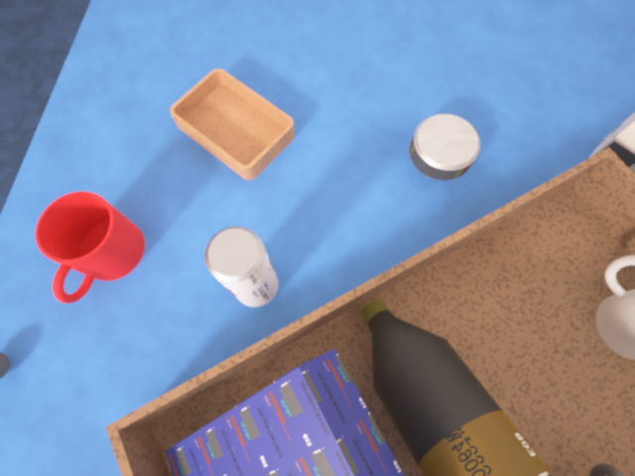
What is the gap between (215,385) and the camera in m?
0.430

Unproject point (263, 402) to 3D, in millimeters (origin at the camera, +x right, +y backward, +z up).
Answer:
(-42, -306, -128)

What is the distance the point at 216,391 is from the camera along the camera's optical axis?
432 millimetres

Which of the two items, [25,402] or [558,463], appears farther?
[25,402]

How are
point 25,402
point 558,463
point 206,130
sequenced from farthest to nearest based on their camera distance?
point 206,130, point 25,402, point 558,463

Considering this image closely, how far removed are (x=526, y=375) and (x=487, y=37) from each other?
491mm

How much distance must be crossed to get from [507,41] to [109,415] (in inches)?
28.92

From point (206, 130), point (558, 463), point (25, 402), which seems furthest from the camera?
point (206, 130)

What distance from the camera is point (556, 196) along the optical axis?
0.508 meters

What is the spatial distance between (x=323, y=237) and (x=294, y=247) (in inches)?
1.55

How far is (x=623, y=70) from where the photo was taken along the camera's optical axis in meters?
0.579

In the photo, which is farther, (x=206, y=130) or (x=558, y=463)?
(x=206, y=130)

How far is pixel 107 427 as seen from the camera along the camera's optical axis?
0.355 meters

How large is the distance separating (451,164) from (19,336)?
1.820ft

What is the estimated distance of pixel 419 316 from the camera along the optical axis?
0.457 meters

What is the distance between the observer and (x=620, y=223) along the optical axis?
1.550 feet

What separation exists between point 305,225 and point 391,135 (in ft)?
0.587

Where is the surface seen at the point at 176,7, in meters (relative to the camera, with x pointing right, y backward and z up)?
(-0.226, -0.629, 0.370)

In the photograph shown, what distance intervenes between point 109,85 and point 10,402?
0.431 m

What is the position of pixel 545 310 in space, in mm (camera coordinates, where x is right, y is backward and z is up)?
(266, -458, -85)

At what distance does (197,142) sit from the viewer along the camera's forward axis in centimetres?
54.0

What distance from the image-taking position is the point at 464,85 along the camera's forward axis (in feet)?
1.877
